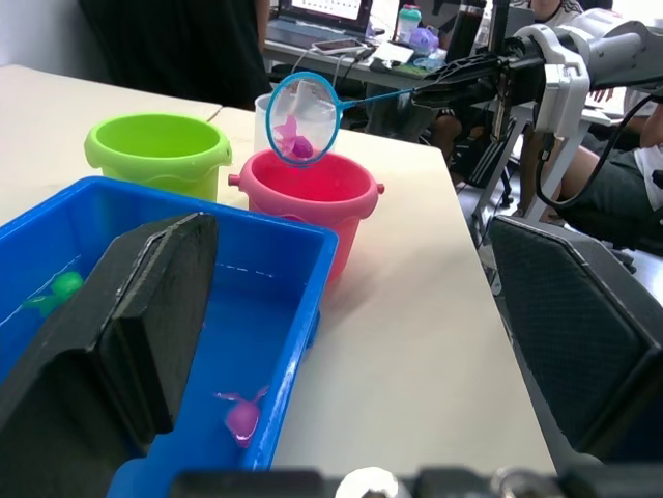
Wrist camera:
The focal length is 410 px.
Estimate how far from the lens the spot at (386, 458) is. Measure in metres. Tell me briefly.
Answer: Maybe 0.227 m.
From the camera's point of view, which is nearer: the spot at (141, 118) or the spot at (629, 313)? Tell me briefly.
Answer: It's the spot at (629, 313).
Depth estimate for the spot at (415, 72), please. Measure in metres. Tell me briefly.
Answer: About 1.114 m from the camera.
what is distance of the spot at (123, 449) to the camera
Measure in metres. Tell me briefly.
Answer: Somewhere near 0.066 m.
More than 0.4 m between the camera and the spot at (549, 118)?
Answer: No
